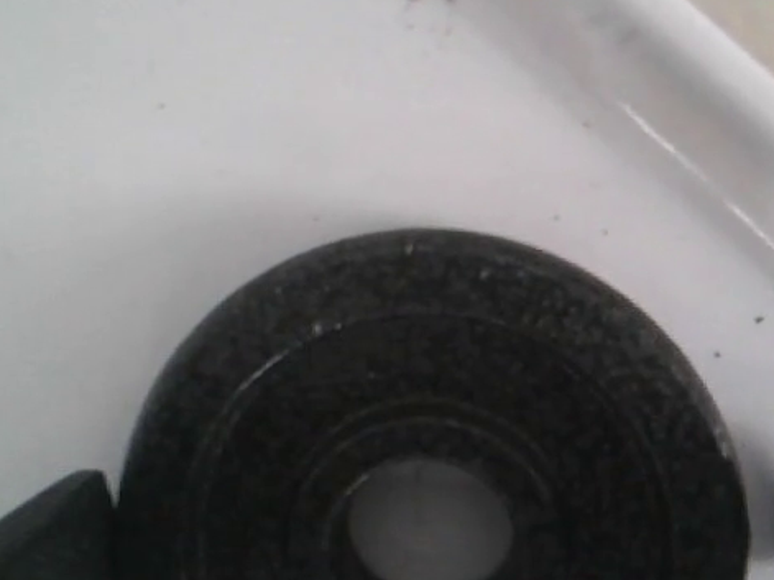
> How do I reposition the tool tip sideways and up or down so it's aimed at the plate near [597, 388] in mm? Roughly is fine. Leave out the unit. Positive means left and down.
(-18, -22)
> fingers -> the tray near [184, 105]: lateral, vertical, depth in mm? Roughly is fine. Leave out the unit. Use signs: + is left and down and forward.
(+43, -58, +27)
